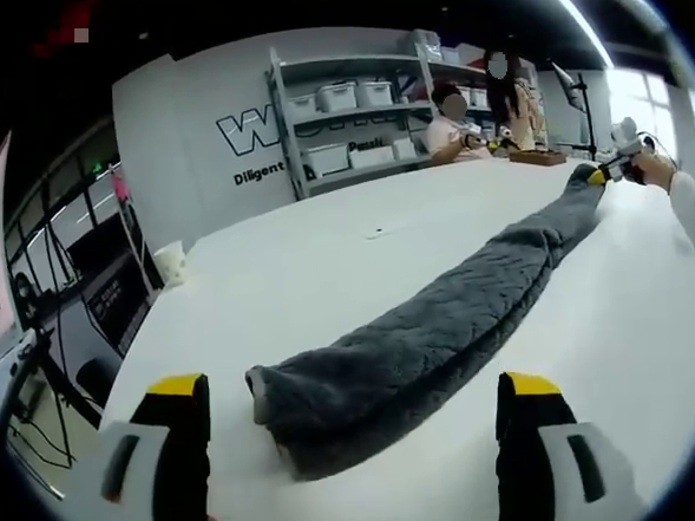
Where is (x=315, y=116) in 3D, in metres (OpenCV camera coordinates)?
(-0.270, -1.209, 1.835)

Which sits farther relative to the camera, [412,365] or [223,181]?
[223,181]

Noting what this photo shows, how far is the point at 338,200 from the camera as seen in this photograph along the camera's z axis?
0.822m

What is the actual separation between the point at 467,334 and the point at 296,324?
178 mm

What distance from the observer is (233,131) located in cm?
212.7

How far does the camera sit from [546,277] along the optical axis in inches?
8.35

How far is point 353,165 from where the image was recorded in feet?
7.476

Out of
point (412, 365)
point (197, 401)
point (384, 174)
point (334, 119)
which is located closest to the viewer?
point (197, 401)

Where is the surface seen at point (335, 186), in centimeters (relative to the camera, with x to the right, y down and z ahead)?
(-12.9, -80.4, 261.7)

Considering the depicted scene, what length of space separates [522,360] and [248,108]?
9.231 feet

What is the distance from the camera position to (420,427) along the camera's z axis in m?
0.129

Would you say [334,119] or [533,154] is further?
[334,119]

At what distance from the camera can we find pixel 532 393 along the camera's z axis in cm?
6.4

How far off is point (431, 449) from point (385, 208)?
545 millimetres

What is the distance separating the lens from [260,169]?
2377 millimetres

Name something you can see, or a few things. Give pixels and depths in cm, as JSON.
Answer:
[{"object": "small white cup", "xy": [170, 262], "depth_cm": 43.6}, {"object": "grey towel", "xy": [441, 339], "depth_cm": 15.3}, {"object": "white table", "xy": [323, 280], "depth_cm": 34.0}]

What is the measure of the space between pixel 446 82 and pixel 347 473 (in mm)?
3995

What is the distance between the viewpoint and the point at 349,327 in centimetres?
24.0
